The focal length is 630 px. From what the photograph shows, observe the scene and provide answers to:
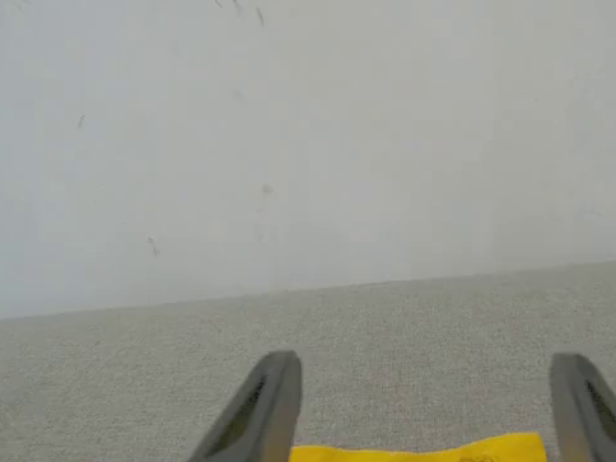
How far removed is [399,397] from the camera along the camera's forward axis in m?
0.33

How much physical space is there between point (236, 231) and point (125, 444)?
0.33 m

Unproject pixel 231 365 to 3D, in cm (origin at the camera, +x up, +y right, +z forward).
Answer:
(-8.3, -4.7, 39.4)

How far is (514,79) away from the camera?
21.77 inches

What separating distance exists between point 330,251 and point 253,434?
21.72 inches

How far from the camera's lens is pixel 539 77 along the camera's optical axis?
549 millimetres

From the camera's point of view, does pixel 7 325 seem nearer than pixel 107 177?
Yes

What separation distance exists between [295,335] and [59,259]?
0.35m

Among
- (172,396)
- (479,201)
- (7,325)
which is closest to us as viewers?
(172,396)

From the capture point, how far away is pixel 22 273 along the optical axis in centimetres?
69.1

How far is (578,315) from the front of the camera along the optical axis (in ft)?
1.28

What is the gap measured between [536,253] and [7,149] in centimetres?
51.3

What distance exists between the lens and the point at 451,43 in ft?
1.80

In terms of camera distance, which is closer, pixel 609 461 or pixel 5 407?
pixel 609 461

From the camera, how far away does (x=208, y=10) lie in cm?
56.9

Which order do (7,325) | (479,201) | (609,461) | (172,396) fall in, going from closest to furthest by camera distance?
(609,461)
(172,396)
(7,325)
(479,201)

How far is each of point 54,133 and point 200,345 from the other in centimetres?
30.4

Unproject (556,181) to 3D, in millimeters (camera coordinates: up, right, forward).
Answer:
(50, 239, 581)

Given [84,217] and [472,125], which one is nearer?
[472,125]

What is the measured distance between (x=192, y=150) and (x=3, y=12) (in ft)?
0.61

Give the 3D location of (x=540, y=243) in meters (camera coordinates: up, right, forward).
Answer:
(-0.012, 0.233, 0.607)

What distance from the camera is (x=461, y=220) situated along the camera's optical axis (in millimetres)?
609

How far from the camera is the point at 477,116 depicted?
0.57 meters
